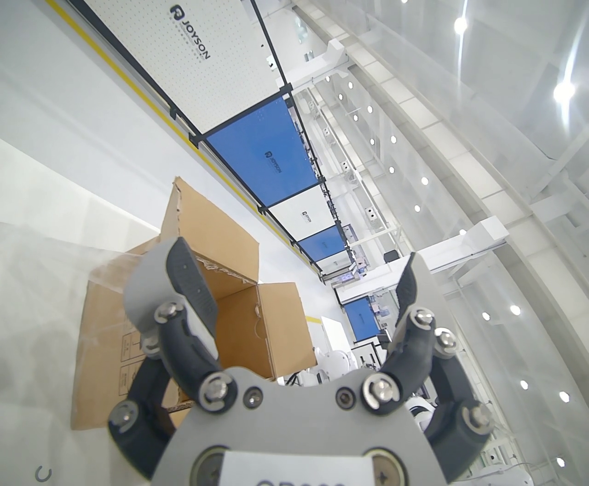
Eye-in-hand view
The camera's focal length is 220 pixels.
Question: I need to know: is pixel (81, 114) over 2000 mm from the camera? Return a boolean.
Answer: false

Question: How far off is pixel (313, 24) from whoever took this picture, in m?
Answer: Close to 6.617 m.

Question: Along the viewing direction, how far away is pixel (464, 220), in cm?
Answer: It's 566.7 cm away.

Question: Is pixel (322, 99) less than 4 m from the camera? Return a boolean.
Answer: false

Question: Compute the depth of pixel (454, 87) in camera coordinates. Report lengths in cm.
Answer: It's roughly 490.2 cm from the lens.

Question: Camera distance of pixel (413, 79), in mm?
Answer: 5818 mm or so.

